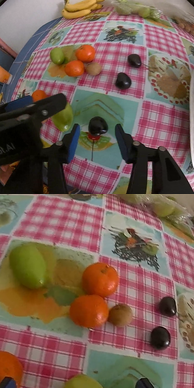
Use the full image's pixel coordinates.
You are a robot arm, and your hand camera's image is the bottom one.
Is the point at (145, 304) less than 390 mm from the camera?
Yes.

How much distance separates the camera from the point at (21, 263), in mm? Tell me briefly.
158 mm, roughly.

How far does the camera sit from the point at (93, 336), in mm? Tell me briefly.
172 mm or so.

Need to know the nearer one: the point at (118, 387) or the point at (17, 195). Answer in a sentence.
The point at (118, 387) is nearer the lens.

Which sits further from the lens, the point at (94, 267) or the point at (7, 344)? Answer in a sentence.
I'd go with the point at (94, 267).

